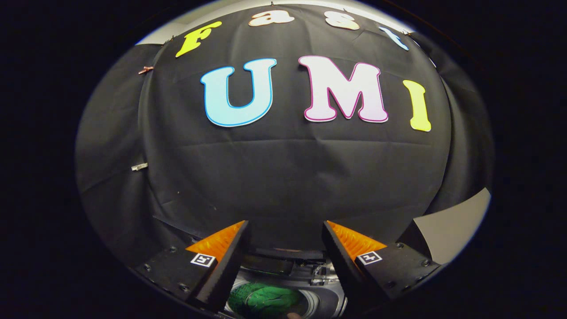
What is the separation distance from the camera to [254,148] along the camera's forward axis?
1.740 feet

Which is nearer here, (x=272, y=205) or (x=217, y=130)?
(x=217, y=130)

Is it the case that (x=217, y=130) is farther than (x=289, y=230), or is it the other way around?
(x=289, y=230)

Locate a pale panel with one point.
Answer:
(456, 221)

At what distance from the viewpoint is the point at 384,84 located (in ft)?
1.321

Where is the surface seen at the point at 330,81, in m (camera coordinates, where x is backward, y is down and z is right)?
(-0.433, -0.354, 0.159)

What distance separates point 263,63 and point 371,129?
1.678 feet

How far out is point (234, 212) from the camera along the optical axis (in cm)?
62.6

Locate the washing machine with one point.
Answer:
[326,301]

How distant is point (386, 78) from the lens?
0.389 metres

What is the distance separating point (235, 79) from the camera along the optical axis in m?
0.448

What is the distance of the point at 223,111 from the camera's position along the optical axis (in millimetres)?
491

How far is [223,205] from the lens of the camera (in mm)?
620

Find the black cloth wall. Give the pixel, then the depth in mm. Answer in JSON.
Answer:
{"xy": [283, 177], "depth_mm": 559}

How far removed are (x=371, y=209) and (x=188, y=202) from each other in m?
0.934

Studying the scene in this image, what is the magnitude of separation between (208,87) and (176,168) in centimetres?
47.1

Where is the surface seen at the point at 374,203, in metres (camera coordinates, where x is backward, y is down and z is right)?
(-0.556, 0.196, 0.396)

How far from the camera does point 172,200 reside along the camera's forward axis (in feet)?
2.053

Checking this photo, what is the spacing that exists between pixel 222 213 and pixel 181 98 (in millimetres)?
677

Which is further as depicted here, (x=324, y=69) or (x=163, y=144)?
(x=163, y=144)
